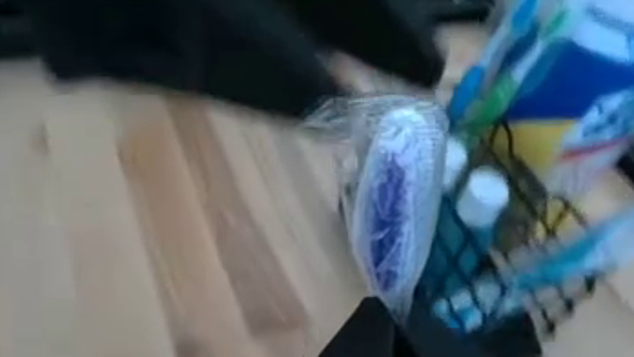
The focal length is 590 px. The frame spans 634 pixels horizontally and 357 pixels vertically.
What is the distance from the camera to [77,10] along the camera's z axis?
0.133m

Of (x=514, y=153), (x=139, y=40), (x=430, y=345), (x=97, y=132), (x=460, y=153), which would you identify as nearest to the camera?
(x=430, y=345)

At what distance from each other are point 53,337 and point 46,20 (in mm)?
240

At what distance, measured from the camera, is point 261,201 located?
418 mm

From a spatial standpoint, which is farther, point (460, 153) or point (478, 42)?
point (478, 42)

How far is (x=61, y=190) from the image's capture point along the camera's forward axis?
1.290 feet

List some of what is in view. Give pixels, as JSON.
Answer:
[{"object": "plastic-wrapped toothbrush", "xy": [388, 210]}]

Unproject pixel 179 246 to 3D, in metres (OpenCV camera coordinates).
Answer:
(-0.088, 0.044, 0.378)

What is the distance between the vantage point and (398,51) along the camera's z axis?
0.439 ft

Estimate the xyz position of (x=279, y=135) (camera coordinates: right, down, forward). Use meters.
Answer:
(-0.029, -0.033, 0.469)

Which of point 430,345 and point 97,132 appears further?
point 97,132

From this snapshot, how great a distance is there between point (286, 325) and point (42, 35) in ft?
0.825

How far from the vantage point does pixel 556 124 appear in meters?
0.352

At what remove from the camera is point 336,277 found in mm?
382

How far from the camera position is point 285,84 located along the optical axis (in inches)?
4.61

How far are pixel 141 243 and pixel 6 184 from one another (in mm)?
99

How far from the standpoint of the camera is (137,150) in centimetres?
43.1

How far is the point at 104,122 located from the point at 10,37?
4.11 inches
